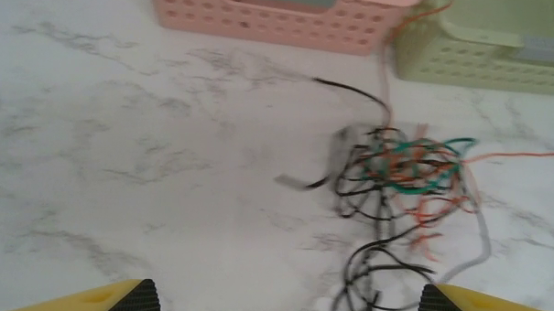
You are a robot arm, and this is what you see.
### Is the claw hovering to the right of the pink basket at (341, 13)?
No.

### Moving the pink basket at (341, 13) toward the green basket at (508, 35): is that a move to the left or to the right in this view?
Right.

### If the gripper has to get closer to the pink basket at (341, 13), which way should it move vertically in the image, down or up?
Up.

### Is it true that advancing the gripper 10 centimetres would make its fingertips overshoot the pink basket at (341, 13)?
No.

